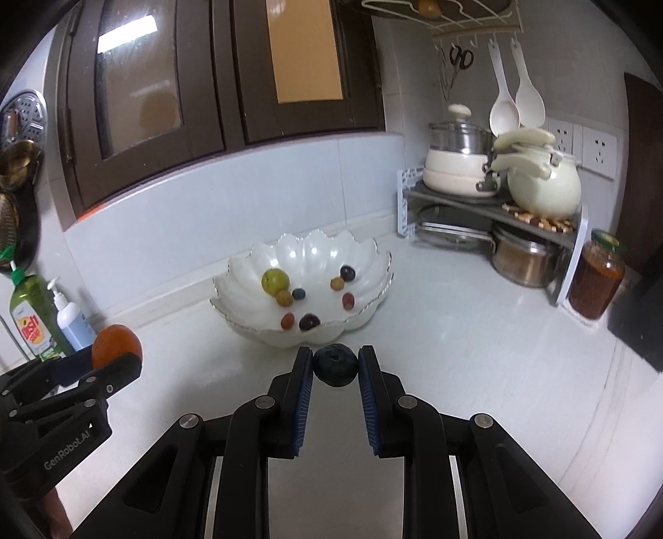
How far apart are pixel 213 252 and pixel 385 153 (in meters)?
0.434

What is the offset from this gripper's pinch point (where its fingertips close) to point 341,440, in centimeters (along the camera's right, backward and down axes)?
(0.6, -9.7, 12.1)

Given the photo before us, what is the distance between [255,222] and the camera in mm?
469

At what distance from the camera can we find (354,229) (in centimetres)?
57.2

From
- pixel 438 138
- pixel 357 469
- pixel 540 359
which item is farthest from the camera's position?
pixel 438 138

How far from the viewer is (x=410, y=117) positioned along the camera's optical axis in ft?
1.683

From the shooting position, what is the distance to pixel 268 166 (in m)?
0.428

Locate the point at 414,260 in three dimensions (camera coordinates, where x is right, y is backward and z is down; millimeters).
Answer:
(164, -510, -52)

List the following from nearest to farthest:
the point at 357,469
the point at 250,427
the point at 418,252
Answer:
the point at 250,427, the point at 357,469, the point at 418,252

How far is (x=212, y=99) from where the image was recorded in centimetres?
35.9

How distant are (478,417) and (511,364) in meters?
0.284

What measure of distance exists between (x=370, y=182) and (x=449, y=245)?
0.234 metres

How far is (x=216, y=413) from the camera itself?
25.8cm

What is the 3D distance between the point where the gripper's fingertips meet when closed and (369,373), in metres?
0.038

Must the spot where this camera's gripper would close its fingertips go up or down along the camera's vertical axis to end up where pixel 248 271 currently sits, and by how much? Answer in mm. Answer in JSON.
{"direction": "up", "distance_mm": 62}

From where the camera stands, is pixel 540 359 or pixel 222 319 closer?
pixel 540 359

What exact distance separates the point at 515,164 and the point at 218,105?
0.551 m

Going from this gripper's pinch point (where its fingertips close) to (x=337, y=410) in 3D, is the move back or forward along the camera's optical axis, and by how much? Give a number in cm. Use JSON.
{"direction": "forward", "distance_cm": 12.8}

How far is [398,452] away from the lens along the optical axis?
0.062m

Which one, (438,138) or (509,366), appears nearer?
(509,366)

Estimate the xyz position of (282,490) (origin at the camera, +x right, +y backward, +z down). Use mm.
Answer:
(-50, -182, 195)

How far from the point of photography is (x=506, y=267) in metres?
0.406

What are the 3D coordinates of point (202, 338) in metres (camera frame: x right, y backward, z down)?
(-0.218, -0.374, 0.087)

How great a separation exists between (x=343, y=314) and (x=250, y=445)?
0.325 metres

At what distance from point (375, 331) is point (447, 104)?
21.49 inches

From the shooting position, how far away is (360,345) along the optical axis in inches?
13.26

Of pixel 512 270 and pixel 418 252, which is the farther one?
pixel 418 252
